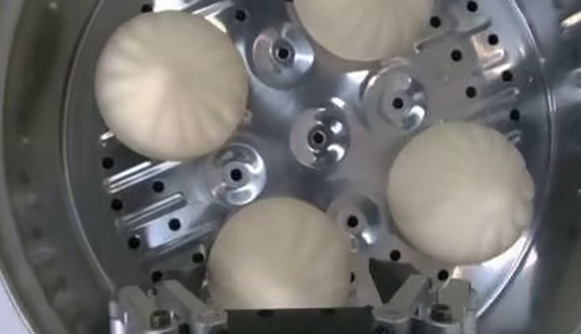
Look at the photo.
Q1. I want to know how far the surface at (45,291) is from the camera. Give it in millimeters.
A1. Roughly 170mm from the viewpoint.

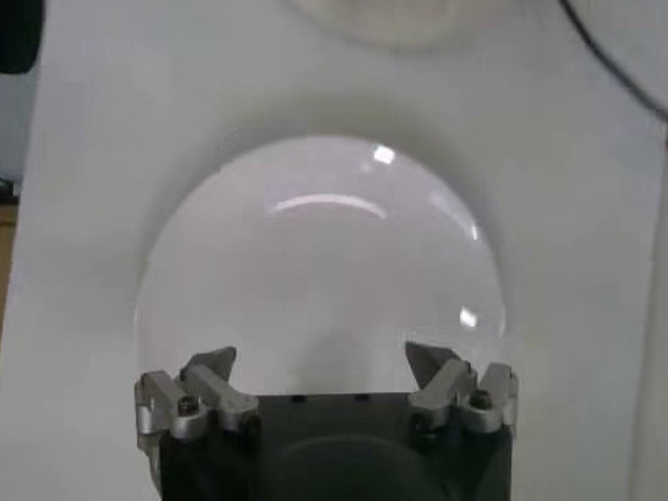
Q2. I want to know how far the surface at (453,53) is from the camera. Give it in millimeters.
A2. Roughly 432mm from the viewpoint.

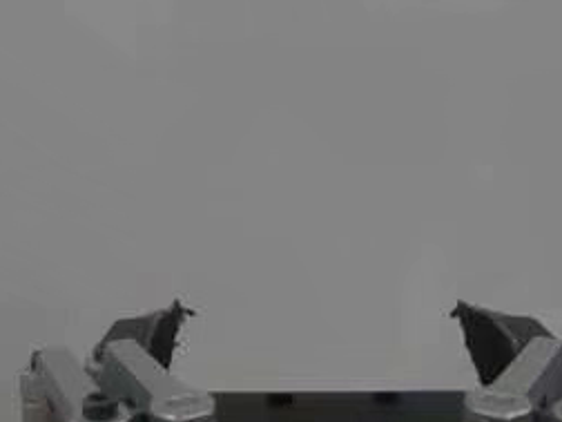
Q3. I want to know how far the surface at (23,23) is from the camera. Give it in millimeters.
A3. Roughly 624mm from the viewpoint.

